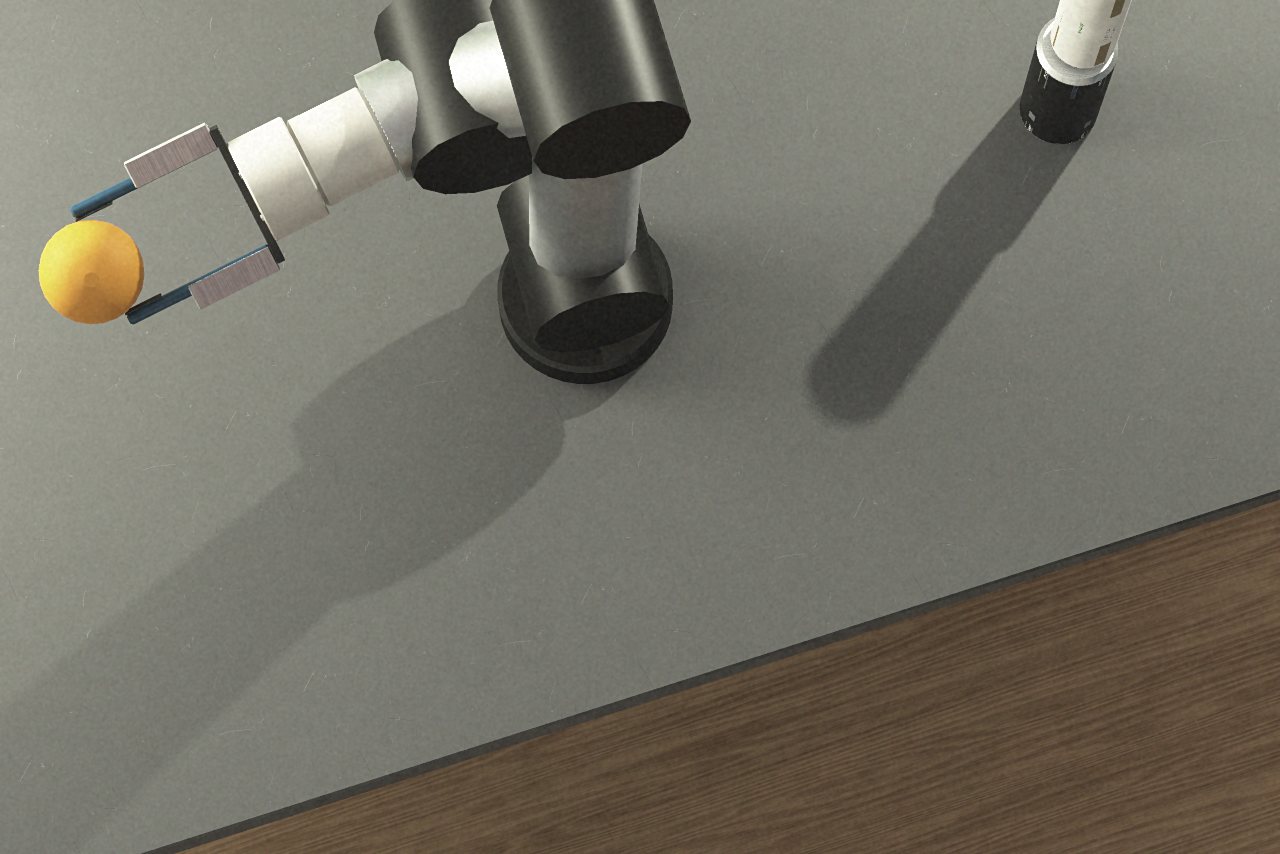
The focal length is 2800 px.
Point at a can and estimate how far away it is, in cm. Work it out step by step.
Pixel: (1062, 94)
Endpoints: (1028, 72), (1103, 98)
Apparent span = √((1103 - 1028)² + (98 - 72)²) = 79 px
Real span ≈ 6.5 cm
Distance from the camera = focal length × real span / apparent span = 2800 × 6.5 / 79 = 230.4 cm
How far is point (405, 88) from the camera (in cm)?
197.8
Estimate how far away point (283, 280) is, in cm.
233.4
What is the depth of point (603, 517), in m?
2.266
